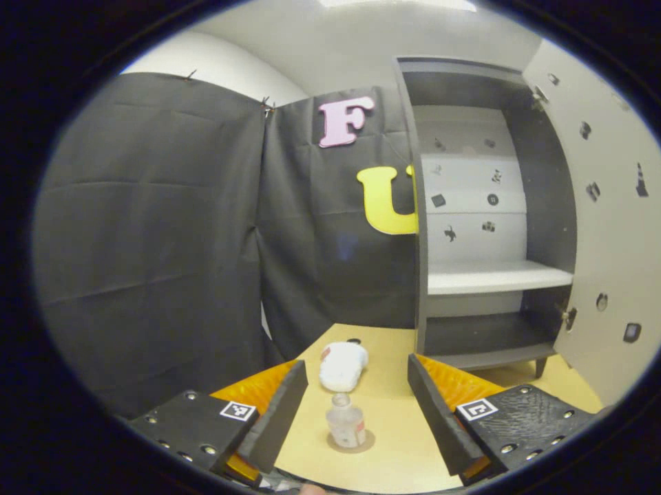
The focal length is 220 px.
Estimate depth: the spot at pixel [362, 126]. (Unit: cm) 90.0
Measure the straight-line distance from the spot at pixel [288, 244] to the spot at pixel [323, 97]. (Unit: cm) 96.7
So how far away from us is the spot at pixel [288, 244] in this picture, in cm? 99.6
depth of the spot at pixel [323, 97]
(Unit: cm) 98.2
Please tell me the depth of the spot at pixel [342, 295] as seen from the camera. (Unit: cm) 92.8
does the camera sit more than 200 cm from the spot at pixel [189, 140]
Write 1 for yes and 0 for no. 0
